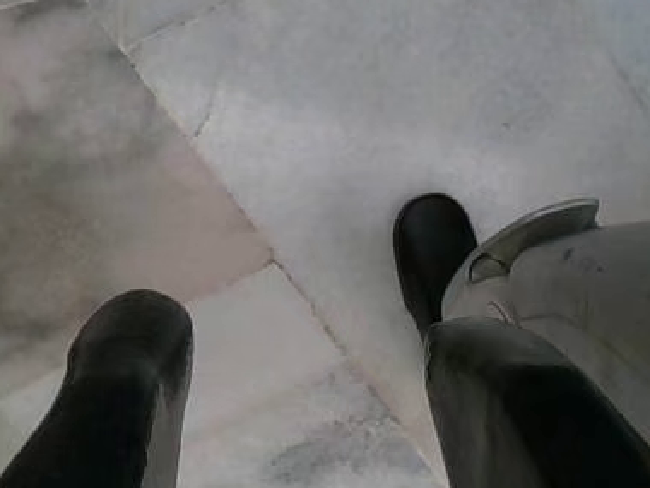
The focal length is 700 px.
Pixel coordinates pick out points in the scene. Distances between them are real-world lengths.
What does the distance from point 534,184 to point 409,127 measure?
4.55 inches

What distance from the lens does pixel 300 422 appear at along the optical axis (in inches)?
24.89

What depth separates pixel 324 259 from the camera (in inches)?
24.43

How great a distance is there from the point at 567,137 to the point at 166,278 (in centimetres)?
36.6

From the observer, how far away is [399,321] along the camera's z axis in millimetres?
622

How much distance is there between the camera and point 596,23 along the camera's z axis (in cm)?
60.0

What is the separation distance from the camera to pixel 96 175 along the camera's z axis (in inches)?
24.50

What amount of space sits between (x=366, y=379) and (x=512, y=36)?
315mm

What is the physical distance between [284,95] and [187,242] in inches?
6.12

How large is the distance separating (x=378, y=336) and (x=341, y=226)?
0.104 meters

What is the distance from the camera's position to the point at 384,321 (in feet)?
2.043

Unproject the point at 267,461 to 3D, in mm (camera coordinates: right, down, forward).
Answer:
(-54, 205, 637)

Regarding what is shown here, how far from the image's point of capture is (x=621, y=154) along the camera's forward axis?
23.93 inches

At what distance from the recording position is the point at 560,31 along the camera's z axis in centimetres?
60.1

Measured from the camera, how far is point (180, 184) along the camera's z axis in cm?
62.0

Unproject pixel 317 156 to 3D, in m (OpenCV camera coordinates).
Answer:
(-0.008, -0.074, 0.614)

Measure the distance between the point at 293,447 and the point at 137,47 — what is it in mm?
388

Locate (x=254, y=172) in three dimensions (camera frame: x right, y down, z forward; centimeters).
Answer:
(-6.4, -6.2, 61.7)
